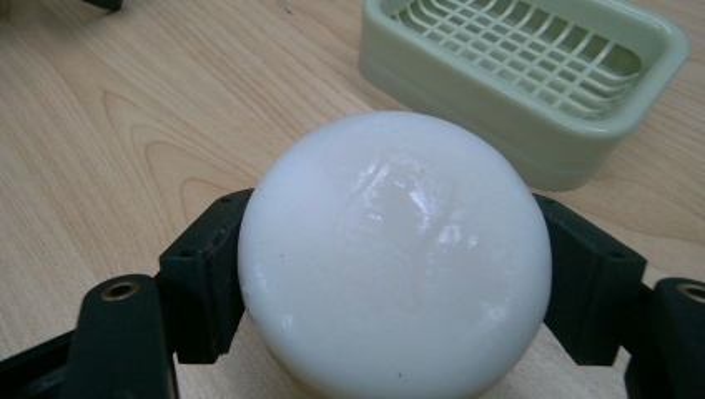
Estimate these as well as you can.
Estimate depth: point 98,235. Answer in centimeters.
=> 14.1 centimeters
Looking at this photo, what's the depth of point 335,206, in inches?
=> 2.7 inches
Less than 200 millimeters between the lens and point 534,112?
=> Yes
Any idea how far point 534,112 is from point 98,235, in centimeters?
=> 17.1 centimeters
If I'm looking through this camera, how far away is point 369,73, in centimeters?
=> 17.3 centimeters
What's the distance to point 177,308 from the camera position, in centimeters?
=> 6.7 centimeters
